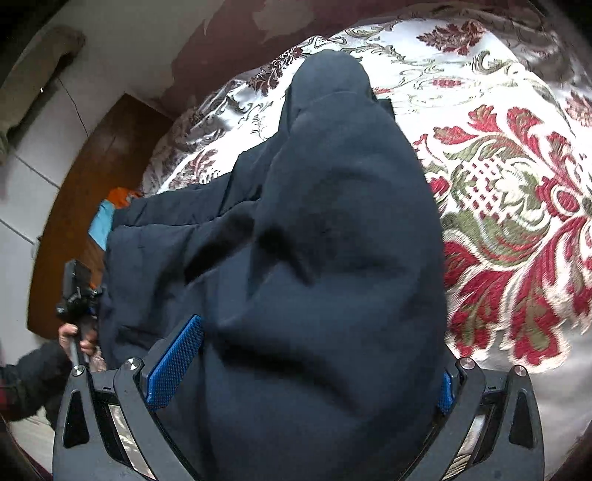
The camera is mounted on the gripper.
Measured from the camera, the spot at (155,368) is 6 centimeters away.
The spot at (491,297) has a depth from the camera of 9 centimeters.
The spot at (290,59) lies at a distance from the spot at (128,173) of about 100 centimeters.
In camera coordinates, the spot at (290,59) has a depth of 37 centimeters.
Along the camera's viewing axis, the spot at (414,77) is 19 centimeters out.
